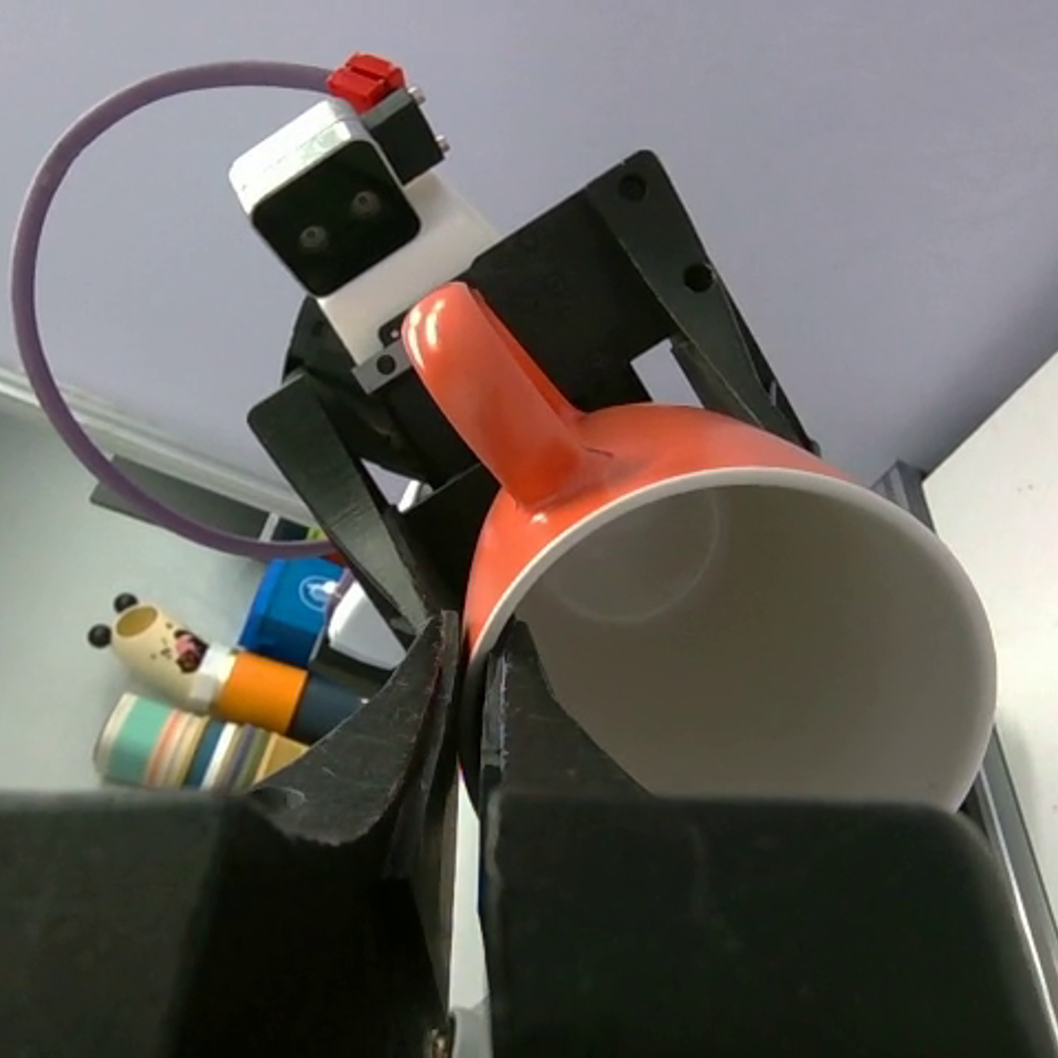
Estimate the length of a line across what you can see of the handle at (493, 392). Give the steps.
True size ≈ 3.6 cm
Edge pixels: (419, 305), (574, 488)
Size in the image = √((574 − 419)² + (488 − 305)²) = 240 px
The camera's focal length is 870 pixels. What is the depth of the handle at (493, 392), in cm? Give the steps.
Distance = focal length × true size / size in the image = 870 × 3.6 / 240 = 13.1 cm
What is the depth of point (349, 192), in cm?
24.6
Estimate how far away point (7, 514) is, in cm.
288.1
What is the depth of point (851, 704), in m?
0.162
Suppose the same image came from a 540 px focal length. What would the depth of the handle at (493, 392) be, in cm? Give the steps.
Distance = focal length × true size / size in the image = 540 × 3.6 / 240 = 8.1 cm
